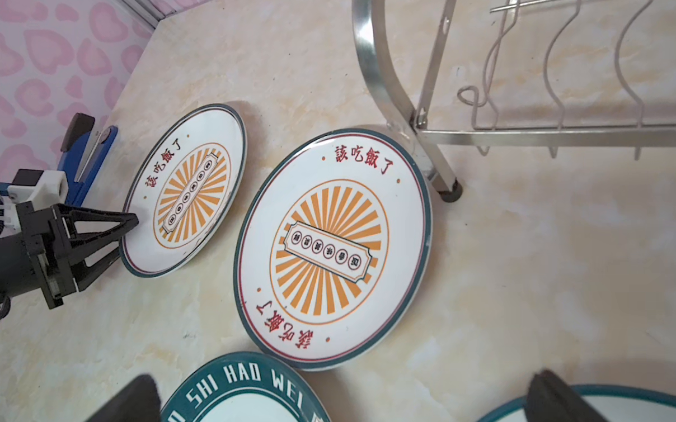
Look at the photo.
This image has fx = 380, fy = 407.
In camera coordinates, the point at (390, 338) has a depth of 26 centimeters.
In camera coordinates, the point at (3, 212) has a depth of 38 centimeters.
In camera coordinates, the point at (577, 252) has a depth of 22 centimeters.
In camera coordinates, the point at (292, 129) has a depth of 39 centimeters.
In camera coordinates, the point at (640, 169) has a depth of 21 centimeters.
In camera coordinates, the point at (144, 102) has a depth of 62 centimeters.
